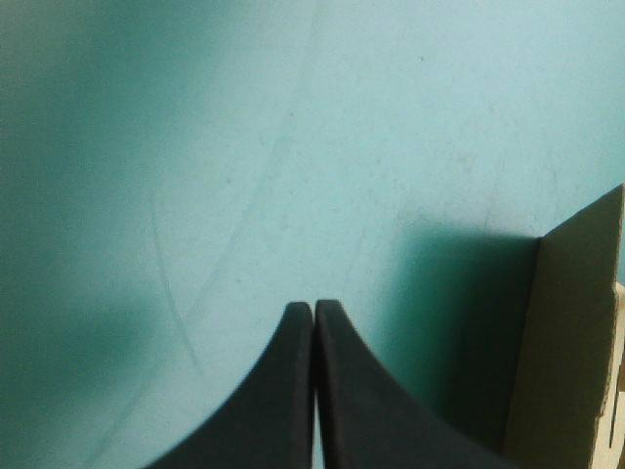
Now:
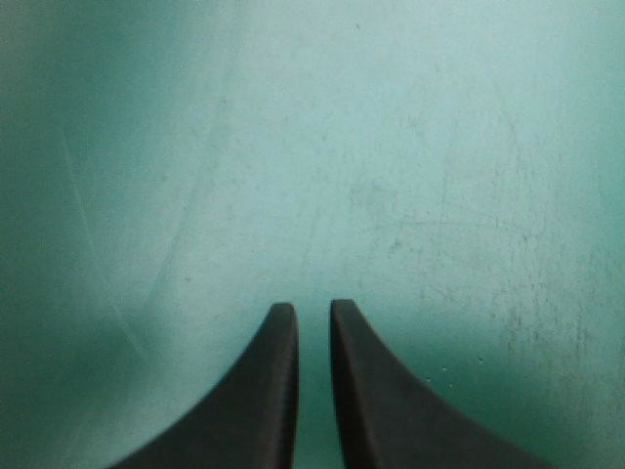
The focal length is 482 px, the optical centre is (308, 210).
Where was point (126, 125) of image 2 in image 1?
[200, 126]
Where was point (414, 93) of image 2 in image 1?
[467, 129]
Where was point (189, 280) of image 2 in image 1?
[239, 282]
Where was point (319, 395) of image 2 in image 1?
hidden
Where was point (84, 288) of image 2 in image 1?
[144, 276]
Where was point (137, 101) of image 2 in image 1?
[213, 104]
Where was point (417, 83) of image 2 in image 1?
[470, 120]
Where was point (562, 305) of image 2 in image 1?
hidden
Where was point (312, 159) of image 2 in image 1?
[364, 180]
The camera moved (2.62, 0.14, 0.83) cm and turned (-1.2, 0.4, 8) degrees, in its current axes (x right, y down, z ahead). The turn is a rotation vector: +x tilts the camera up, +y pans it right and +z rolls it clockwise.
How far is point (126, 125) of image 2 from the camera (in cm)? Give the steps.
Match in image 1: (200, 126)
Lens distortion: small
Corrected for the turn = (200, 126) rotated by (1.2, -0.4, -8) degrees = (185, 132)
Shift in x = 185 - 126 = 59 px
Pixels from centre = 185 - 308 = -123 px
Depth = (focal length × move right - pixels from centre × move ahead) / shift = (482 × 2.62 - (-123) × 0.83) / 59 = (1262.84 - (-102.09)) / 59 = 1364.93 / 59 = 23.1 cm
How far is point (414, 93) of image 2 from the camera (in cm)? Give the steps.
Match in image 1: (467, 129)
Lens distortion: small
Corrected for the turn = (467, 129) rotated by (1.2, -0.4, -8) degrees = (450, 98)
Shift in x = 450 - 414 = 36 px
Pixels from centre = 450 - 308 = 142 px
Depth = (focal length × move right - pixels from centre × move ahead) / shift = (482 × 2.62 - 142 × 0.83) / 36 = (1262.84 - 117.86) / 36 = 1144.98 / 36 = 31.8 cm
